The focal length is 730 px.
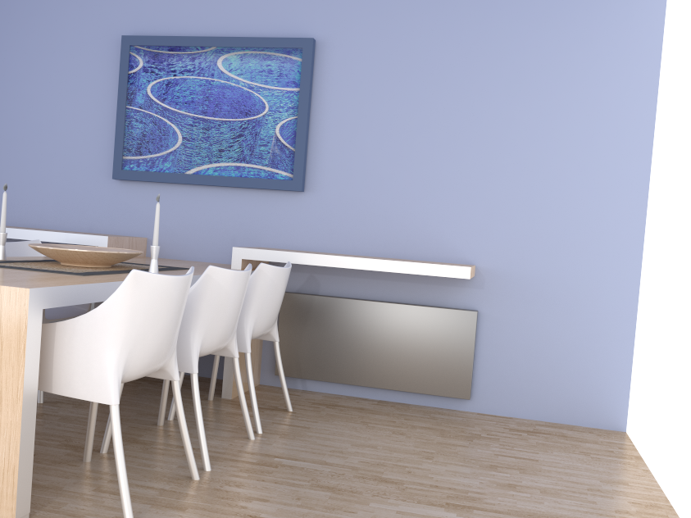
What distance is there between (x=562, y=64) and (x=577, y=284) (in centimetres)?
122

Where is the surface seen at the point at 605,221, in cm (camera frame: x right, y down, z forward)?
(142, -20, 400)

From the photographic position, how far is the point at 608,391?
158 inches

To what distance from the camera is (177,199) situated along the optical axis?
456 cm

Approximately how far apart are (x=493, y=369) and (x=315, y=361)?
1034 mm

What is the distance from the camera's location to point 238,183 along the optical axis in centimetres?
439

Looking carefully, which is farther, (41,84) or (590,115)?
(41,84)

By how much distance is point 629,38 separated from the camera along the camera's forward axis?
13.0 ft

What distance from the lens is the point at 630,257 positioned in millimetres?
3970

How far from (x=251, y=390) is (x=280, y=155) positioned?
1.55m

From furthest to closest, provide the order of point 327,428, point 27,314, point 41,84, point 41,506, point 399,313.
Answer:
point 41,84
point 399,313
point 327,428
point 41,506
point 27,314

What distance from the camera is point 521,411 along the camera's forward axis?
4107mm

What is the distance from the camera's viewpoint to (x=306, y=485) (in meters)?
2.73

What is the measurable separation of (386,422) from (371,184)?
1390mm

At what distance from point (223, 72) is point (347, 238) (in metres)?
1.26

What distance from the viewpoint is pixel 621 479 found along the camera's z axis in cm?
313

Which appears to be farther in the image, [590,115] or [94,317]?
[590,115]

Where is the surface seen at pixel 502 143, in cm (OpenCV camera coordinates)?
(88, -65, 411)

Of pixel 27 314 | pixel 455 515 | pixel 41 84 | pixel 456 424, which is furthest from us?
pixel 41 84

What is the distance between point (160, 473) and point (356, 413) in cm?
140

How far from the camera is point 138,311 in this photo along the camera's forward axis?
7.52 ft

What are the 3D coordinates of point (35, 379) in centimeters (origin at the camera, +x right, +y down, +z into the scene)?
(-94, 37, 220)

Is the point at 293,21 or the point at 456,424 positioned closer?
the point at 456,424
